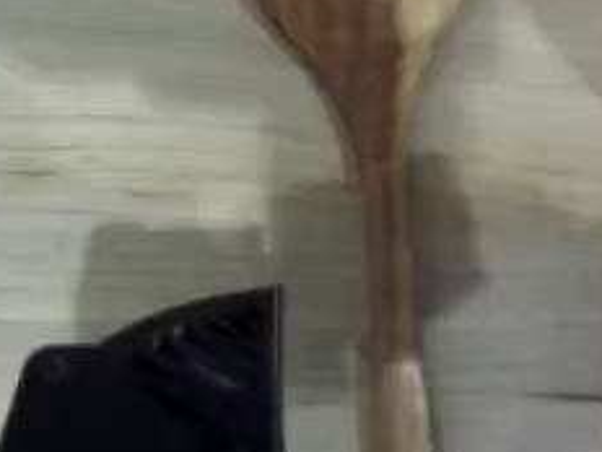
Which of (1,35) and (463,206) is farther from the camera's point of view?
(463,206)

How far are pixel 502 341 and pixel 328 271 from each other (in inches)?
2.33

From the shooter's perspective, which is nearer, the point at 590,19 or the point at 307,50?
the point at 307,50

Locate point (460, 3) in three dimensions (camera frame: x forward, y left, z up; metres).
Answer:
(0.281, -0.047, 0.065)

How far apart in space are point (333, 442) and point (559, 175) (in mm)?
106

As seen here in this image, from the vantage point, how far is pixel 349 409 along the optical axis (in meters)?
0.280

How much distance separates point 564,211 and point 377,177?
0.062 meters

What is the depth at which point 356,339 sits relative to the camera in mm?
280

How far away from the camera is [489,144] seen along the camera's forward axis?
0.285m

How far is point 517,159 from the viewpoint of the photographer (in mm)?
287

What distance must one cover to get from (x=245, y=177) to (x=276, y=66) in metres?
0.033

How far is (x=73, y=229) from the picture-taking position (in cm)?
26.2

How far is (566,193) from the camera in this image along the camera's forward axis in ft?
0.954

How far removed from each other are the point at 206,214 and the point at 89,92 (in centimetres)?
4.7

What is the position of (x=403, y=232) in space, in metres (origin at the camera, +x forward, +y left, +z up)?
(0.277, -0.030, -0.002)

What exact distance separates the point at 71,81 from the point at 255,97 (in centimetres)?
5.1

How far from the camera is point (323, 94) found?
27.3cm

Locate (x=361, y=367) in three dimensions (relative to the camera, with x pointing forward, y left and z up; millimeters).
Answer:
(279, -18, -42)

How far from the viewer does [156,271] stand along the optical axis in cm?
26.7

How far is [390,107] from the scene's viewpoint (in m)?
0.270
